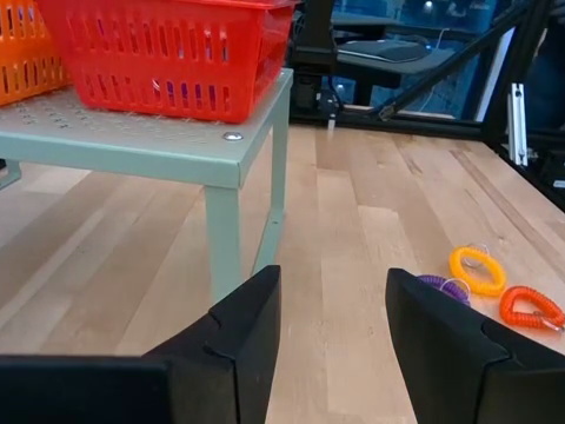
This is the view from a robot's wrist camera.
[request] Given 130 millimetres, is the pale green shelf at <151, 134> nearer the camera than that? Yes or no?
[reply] No.
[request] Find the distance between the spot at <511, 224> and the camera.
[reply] About 481 millimetres.
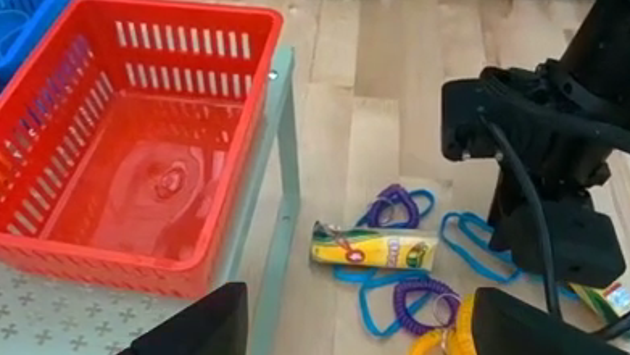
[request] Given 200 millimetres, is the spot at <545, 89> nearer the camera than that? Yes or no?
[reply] No.
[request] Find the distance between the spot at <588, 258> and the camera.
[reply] About 287 millimetres.
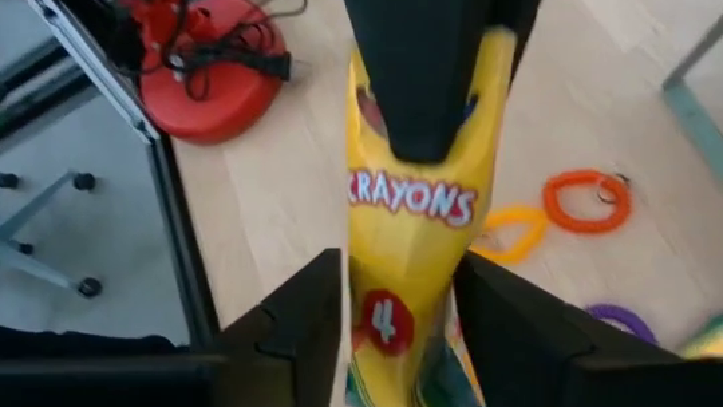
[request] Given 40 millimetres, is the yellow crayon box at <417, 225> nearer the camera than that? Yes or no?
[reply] No.
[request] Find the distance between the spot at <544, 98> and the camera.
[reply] About 329 millimetres.
